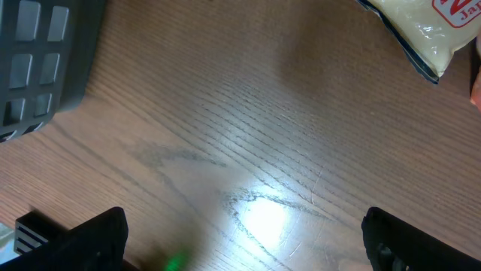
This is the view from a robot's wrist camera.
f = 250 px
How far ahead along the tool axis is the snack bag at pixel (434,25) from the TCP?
72 millimeters.

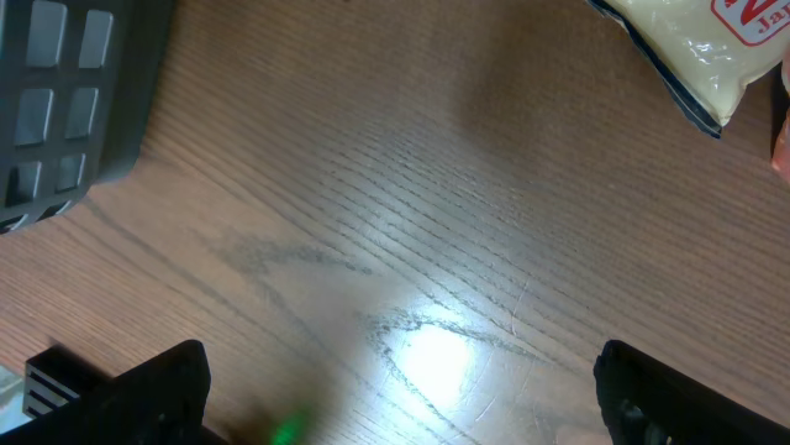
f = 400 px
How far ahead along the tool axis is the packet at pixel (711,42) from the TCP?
74 millimeters.

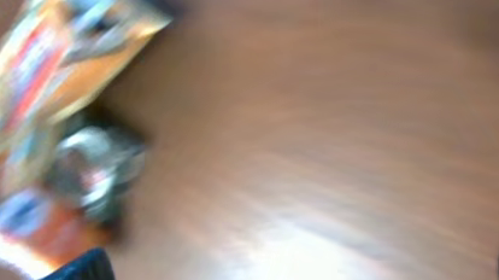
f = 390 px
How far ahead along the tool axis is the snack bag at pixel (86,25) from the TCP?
200 millimeters.

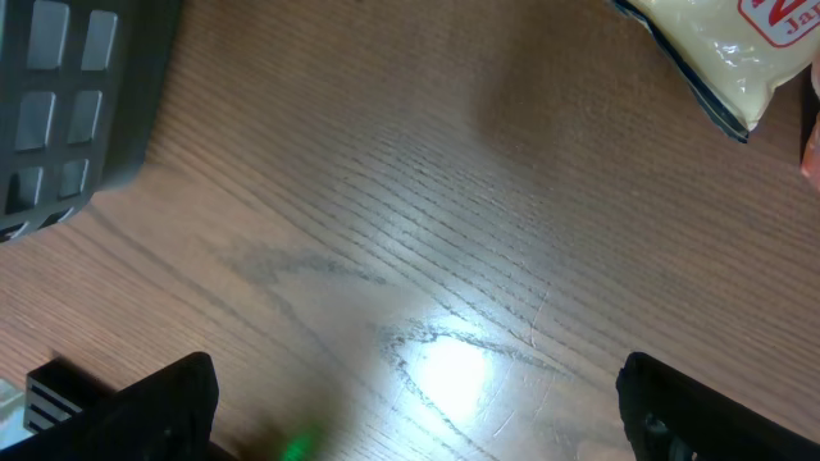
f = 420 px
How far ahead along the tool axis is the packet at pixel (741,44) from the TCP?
74 millimeters.

